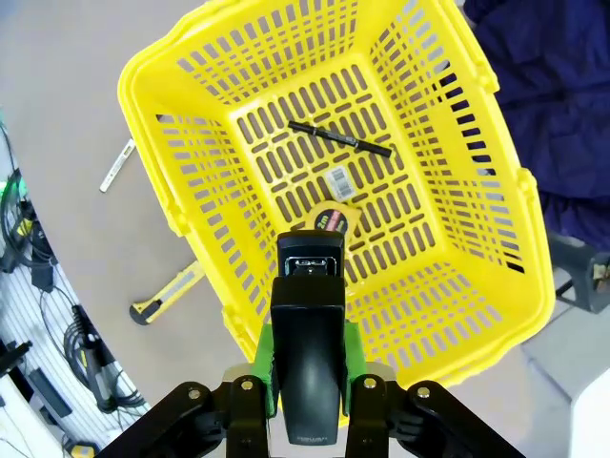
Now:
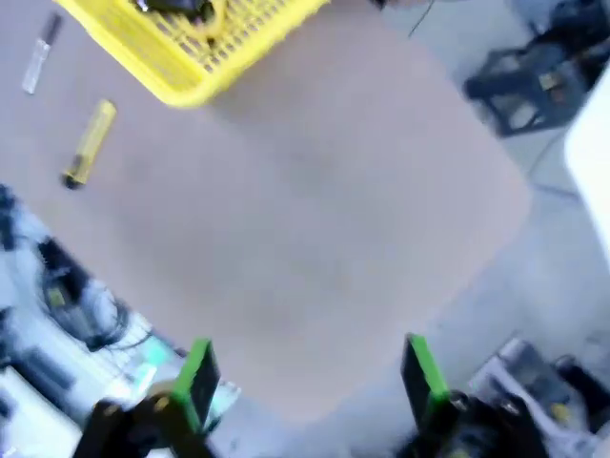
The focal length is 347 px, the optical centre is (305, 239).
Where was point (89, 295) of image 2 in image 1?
[113, 369]
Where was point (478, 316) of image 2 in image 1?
hidden
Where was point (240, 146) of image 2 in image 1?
hidden
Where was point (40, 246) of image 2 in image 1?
[75, 308]
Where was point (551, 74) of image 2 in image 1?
[603, 267]
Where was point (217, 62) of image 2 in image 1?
hidden
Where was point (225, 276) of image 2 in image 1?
hidden
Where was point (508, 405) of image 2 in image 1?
on the gripper
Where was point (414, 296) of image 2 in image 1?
out of view
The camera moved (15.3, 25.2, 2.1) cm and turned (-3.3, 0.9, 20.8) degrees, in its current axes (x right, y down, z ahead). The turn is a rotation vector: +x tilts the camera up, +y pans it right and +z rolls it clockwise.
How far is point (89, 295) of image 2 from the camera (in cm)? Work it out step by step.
Same point in image 1: (113, 369)
Lens distortion: too large to triangulate
Estimated depth ≈ 63.4 cm
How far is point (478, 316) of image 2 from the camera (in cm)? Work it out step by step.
Same point in image 1: hidden, so can't triangulate
Estimated depth ≈ 167.0 cm
